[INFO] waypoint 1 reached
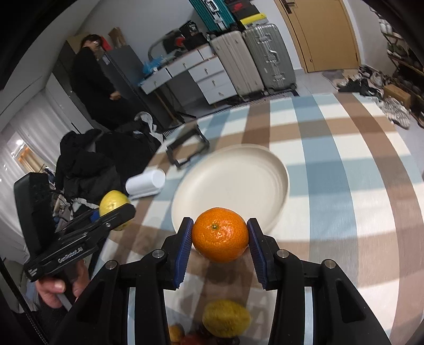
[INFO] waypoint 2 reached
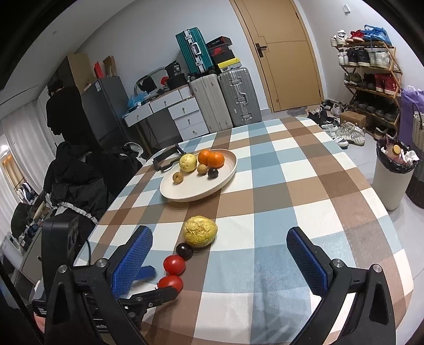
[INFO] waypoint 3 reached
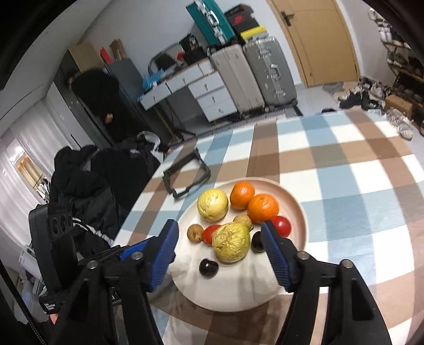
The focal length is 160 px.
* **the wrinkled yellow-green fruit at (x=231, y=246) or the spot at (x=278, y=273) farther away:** wrinkled yellow-green fruit at (x=231, y=246)
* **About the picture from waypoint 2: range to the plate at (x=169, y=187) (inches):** 17
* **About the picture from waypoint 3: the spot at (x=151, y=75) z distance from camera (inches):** 79
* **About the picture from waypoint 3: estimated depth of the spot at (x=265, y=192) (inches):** 10
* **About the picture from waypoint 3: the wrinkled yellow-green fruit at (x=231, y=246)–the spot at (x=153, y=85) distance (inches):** 91
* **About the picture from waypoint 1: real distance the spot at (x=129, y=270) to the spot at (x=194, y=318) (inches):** 7
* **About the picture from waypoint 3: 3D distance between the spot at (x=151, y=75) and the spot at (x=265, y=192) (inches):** 107
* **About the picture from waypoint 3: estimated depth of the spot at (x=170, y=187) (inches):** 17
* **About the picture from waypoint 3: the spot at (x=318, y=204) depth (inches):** 8
